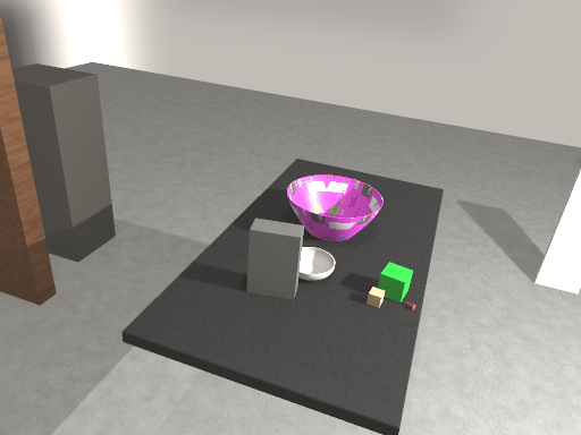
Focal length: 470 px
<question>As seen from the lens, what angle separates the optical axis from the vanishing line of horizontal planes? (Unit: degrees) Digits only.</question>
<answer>29</answer>
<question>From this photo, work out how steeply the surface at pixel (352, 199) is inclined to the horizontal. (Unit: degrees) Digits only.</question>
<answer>59</answer>
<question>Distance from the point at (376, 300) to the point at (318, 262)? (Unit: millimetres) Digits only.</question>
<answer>184</answer>
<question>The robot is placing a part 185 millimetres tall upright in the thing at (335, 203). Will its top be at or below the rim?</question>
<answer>No</answer>
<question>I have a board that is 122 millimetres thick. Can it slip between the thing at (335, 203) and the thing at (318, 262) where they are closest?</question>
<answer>No</answer>
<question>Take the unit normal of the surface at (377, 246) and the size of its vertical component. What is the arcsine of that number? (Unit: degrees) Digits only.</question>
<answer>90</answer>
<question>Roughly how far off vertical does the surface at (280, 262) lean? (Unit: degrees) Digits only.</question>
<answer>0</answer>
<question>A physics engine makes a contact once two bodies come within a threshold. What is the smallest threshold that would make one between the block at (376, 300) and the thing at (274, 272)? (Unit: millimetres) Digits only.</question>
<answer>155</answer>
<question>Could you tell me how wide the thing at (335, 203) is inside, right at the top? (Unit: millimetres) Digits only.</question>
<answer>252</answer>
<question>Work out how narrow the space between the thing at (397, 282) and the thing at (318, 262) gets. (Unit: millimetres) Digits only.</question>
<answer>106</answer>
